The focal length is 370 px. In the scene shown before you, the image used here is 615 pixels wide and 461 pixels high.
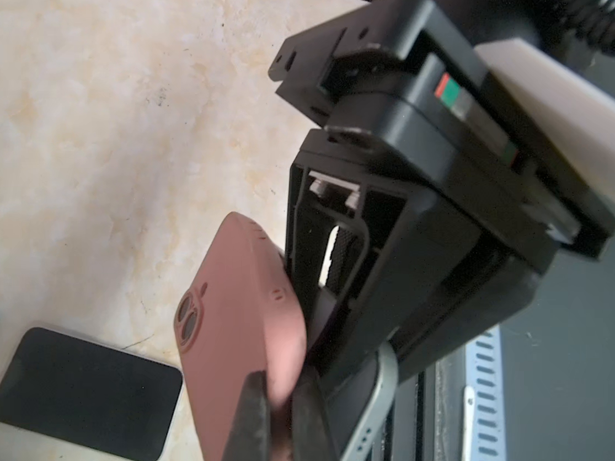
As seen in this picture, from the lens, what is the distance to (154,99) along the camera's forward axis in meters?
0.420

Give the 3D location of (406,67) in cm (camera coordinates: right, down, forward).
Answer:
(2.0, -3.1, 7.4)

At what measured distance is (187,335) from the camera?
150 millimetres

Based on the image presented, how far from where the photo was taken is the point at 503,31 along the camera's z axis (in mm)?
93

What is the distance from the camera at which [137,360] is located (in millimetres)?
331

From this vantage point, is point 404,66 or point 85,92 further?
point 85,92

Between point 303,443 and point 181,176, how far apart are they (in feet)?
1.201

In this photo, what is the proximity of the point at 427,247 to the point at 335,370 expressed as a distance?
0.037 meters

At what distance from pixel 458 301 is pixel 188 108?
403 mm

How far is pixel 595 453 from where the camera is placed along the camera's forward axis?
402mm

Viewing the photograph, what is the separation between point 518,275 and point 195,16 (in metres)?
0.512

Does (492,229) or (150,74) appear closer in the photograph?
(492,229)

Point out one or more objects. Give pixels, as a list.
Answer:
- pink phone case [242, 326]

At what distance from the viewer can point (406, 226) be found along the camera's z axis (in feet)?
0.275

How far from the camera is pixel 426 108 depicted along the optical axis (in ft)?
0.244

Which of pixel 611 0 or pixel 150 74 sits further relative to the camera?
pixel 150 74

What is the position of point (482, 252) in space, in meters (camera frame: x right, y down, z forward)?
(0.045, 0.005, 0.102)

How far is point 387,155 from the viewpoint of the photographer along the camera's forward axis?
0.078 metres
